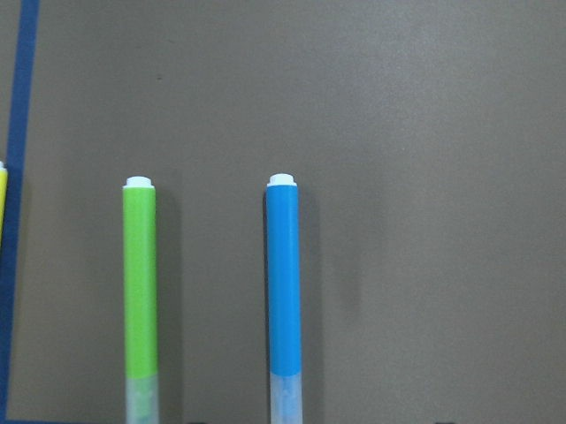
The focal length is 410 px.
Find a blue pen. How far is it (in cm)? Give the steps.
Pixel: (281, 196)
Opposite edges: (269, 299), (299, 298)
Span in pixels = √((299 - 269)² + (299 - 298)²) = 30 px
Actual span ≈ 1.5 cm
Distance = focal length × actual span / span in pixels = 410 × 1.5 / 30 = 20.5 cm
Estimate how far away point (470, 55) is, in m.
0.216
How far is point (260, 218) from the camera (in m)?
0.212
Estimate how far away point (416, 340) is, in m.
0.209
